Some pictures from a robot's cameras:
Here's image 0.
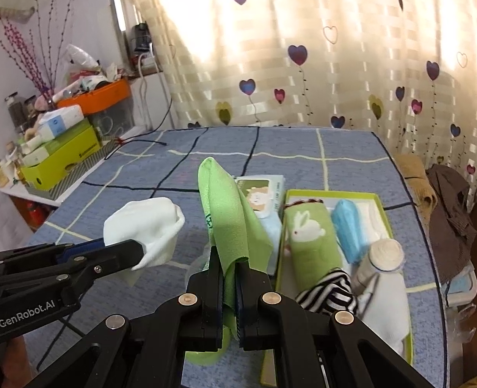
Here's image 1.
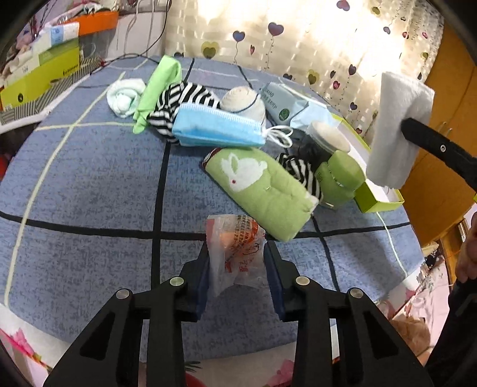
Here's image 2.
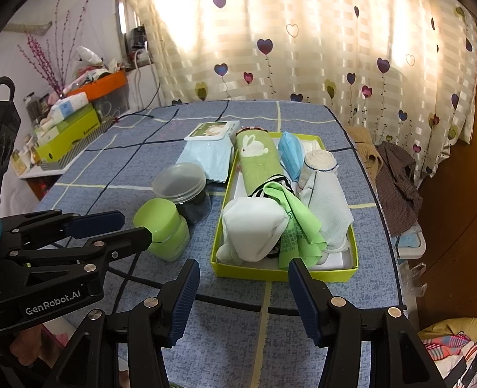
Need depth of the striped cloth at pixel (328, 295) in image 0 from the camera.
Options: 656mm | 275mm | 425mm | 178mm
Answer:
178mm
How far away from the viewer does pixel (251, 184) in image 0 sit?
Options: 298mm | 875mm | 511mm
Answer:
298mm
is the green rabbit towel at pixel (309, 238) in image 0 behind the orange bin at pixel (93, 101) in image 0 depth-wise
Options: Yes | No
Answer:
No
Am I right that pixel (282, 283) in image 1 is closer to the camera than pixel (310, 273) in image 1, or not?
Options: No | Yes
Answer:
Yes
